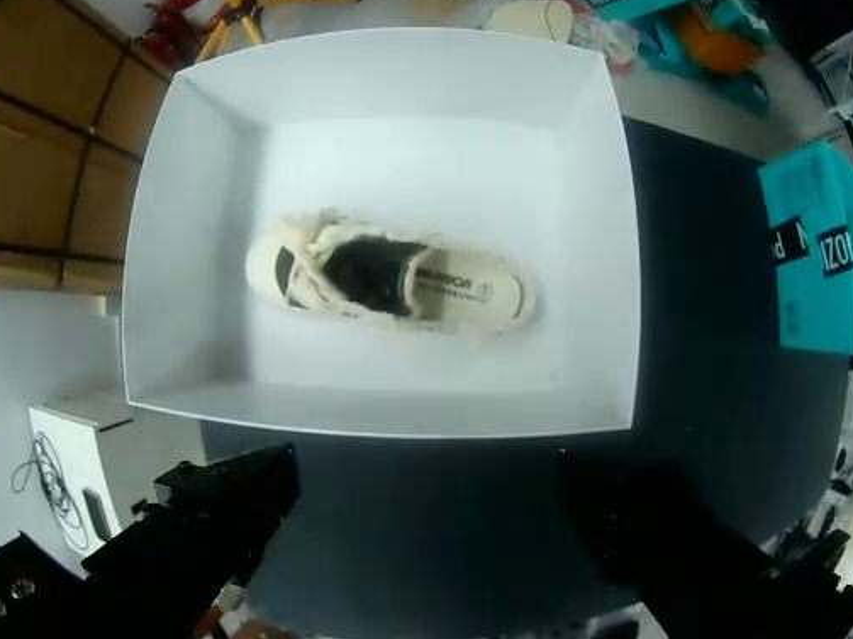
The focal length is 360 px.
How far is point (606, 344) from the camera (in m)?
0.247
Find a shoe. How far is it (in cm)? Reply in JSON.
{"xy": [321, 263], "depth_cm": 27.6}
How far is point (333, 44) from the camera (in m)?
0.218
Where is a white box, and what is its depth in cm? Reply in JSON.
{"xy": [479, 139], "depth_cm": 34.2}
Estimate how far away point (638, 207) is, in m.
0.343
